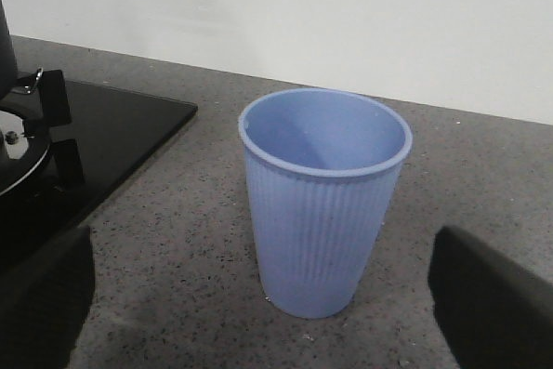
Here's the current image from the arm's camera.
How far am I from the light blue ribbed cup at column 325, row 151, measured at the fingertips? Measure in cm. Distance is 13.7 centimeters.
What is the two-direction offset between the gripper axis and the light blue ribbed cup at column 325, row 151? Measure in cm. You'd move 3.2 centimeters right and 2.4 centimeters down.
